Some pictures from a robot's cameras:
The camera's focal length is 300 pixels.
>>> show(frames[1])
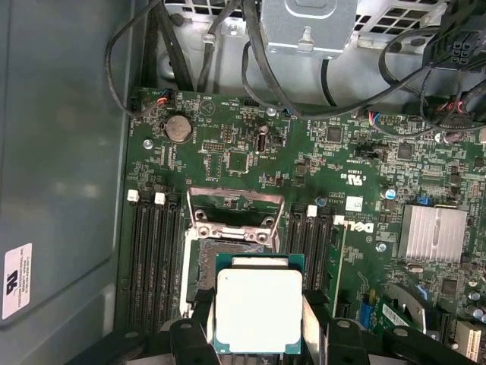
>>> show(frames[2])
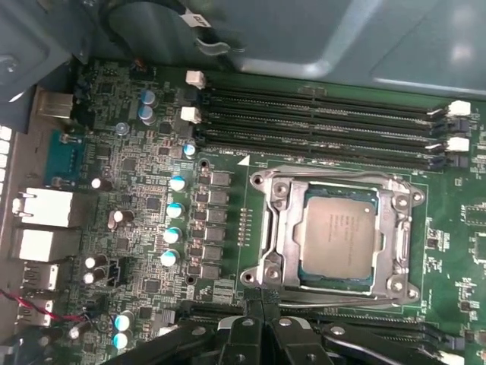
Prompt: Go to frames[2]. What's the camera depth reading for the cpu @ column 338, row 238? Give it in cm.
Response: 16.9 cm

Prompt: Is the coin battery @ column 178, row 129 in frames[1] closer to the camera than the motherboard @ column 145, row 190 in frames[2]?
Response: no

